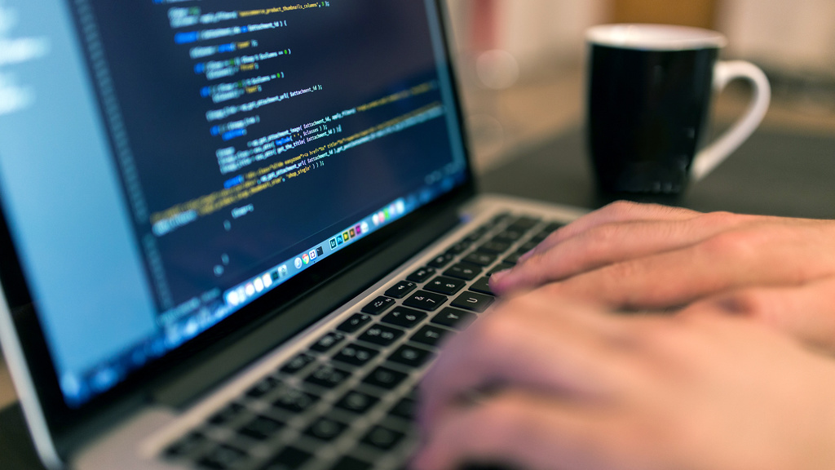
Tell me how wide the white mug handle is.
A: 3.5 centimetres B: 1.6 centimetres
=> A
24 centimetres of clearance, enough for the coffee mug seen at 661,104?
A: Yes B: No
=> A
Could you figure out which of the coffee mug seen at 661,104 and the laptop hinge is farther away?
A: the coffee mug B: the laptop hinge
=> A
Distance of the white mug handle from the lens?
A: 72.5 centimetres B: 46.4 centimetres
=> B
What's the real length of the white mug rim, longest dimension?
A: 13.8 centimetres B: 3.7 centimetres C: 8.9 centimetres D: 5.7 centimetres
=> C
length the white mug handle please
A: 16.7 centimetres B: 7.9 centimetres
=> B
